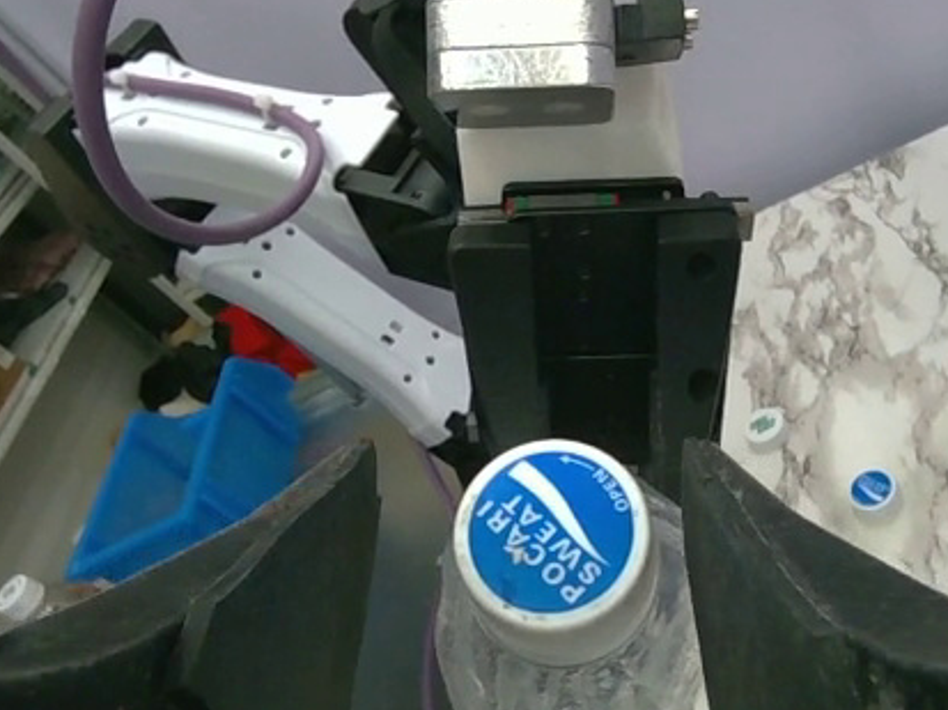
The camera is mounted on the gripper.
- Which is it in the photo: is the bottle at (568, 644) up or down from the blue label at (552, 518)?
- Down.
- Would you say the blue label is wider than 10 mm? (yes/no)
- Yes.
